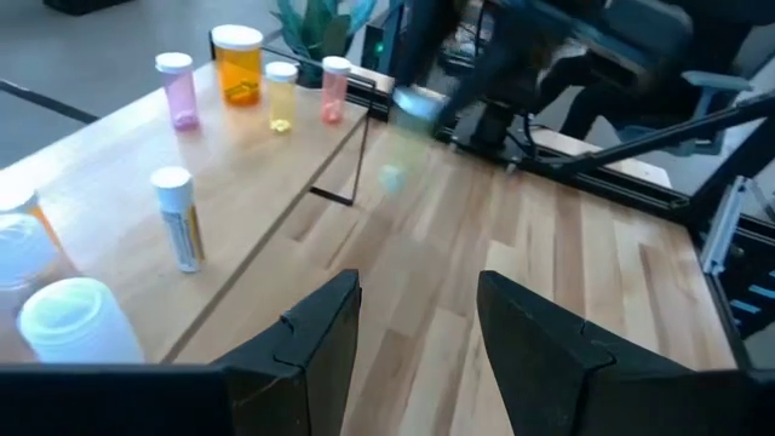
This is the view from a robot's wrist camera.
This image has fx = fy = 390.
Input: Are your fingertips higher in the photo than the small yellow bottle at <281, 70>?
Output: No.
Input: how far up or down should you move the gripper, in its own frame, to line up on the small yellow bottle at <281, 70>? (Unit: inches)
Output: You'd move 2.5 in up.
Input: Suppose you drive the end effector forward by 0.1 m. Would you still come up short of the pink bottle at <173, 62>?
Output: Yes
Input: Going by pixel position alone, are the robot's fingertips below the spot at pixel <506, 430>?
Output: No.
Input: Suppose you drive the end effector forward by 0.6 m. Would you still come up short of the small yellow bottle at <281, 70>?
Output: No
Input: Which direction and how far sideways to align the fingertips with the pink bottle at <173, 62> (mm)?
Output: Something like 193 mm to the left.
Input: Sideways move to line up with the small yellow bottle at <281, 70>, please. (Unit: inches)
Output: Close to 4.3 in to the left.
